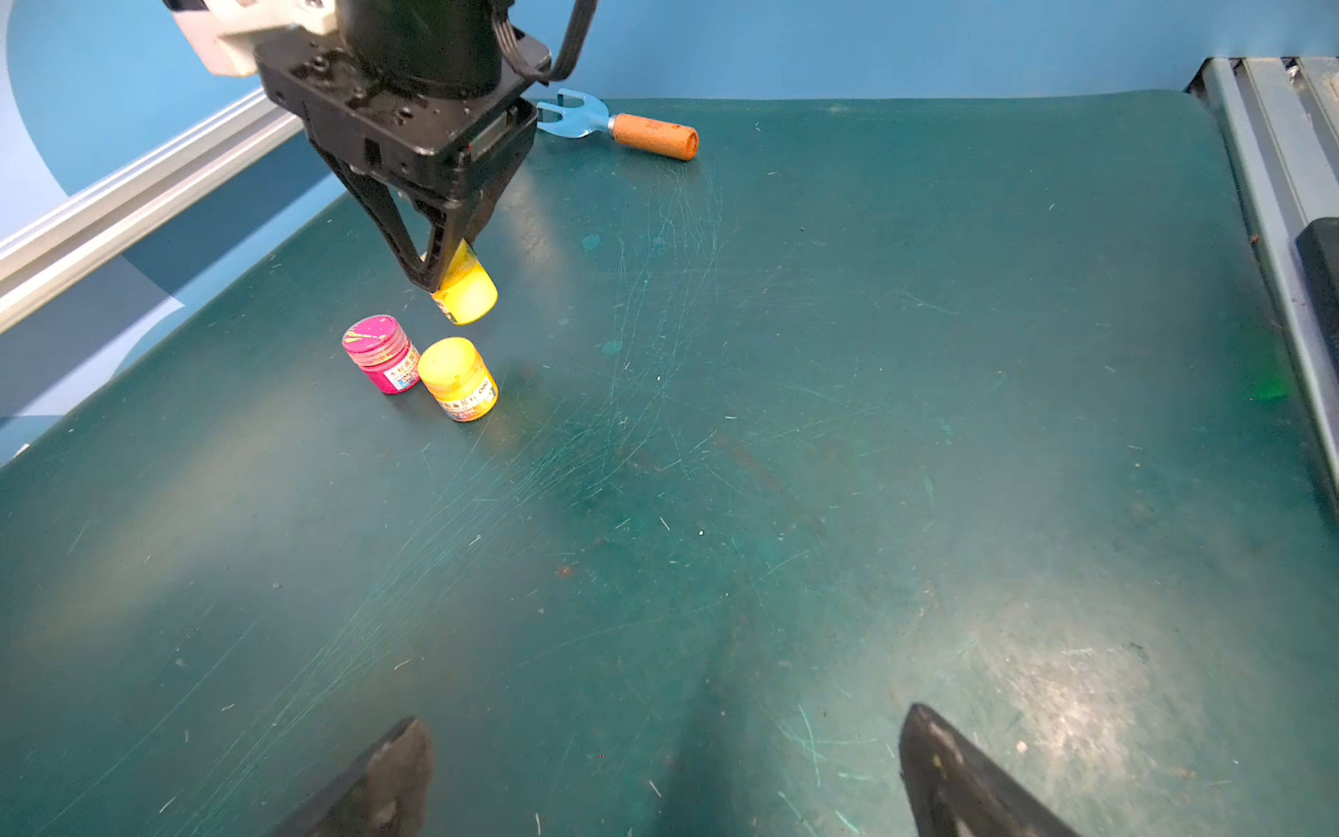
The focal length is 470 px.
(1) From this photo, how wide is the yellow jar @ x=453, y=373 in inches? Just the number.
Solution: 1.2
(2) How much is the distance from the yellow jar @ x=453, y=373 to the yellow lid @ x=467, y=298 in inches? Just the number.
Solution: 1.5
